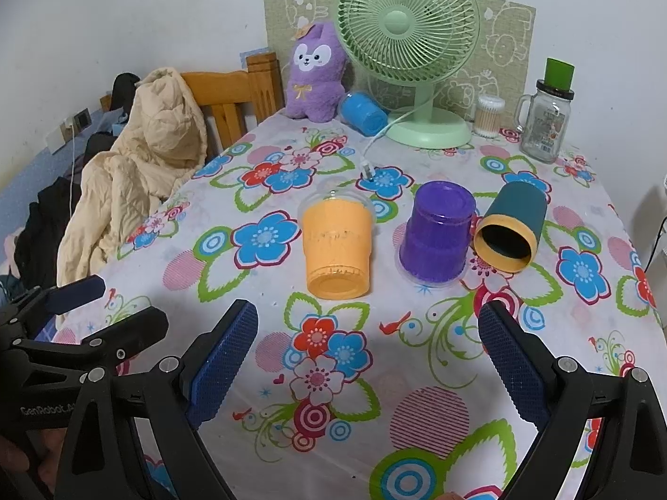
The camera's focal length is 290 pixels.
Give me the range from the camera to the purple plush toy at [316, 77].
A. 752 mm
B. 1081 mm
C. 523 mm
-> C
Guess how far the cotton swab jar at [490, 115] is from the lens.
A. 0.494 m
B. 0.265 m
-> A
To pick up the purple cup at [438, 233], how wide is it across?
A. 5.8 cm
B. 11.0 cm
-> A
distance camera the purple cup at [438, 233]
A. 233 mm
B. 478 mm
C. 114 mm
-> A
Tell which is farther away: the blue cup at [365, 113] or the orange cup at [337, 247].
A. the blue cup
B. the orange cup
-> A
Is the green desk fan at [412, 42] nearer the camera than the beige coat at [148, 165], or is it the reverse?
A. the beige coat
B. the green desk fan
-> B
